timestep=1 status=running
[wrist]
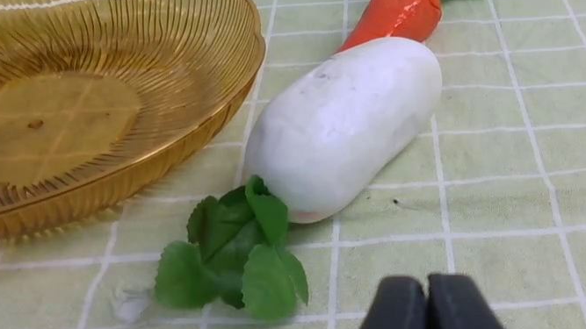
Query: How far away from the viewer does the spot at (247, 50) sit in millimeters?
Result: Relative to the camera, the spot at (247, 50) sits at a depth of 425 millimetres.
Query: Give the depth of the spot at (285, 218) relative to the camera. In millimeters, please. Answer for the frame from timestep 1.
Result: The spot at (285, 218) is at a depth of 303 millimetres.
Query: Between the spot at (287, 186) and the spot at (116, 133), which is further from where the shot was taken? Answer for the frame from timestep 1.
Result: Of the spot at (116, 133) and the spot at (287, 186), the camera is farther from the spot at (116, 133).
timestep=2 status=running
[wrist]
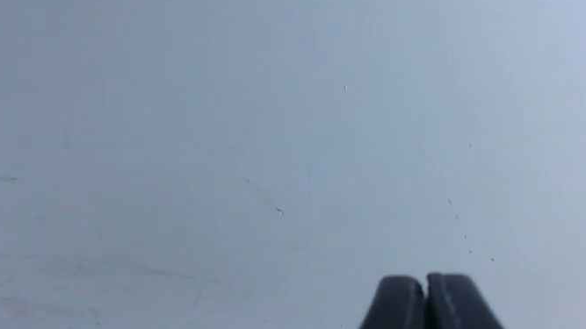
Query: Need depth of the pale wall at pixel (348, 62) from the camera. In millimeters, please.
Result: Seen from the camera, the pale wall at pixel (348, 62) lies at a depth of 846 millimetres.
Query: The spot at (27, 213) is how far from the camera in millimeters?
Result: The distance between the lens and the spot at (27, 213) is 1049 millimetres.
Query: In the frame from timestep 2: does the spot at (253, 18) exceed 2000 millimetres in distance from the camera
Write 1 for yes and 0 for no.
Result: 0
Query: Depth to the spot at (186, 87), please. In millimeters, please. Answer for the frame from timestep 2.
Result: The spot at (186, 87) is at a depth of 928 millimetres.
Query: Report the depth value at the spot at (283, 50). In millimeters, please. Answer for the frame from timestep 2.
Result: As far as I can tell, the spot at (283, 50) is 872 millimetres from the camera.
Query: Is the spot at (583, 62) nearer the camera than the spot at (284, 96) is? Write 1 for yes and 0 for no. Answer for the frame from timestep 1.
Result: 0
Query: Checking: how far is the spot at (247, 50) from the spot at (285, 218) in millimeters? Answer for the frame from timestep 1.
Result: Measured in 3D, the distance from the spot at (247, 50) to the spot at (285, 218) is 148 millimetres.
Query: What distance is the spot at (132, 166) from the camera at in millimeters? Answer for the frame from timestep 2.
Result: The camera sees the spot at (132, 166) at a depth of 978 millimetres.
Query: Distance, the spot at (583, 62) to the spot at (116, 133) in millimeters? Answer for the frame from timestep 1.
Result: distance from the spot at (583, 62) to the spot at (116, 133) is roughly 259 millimetres
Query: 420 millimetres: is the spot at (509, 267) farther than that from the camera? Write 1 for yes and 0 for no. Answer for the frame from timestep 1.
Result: 0
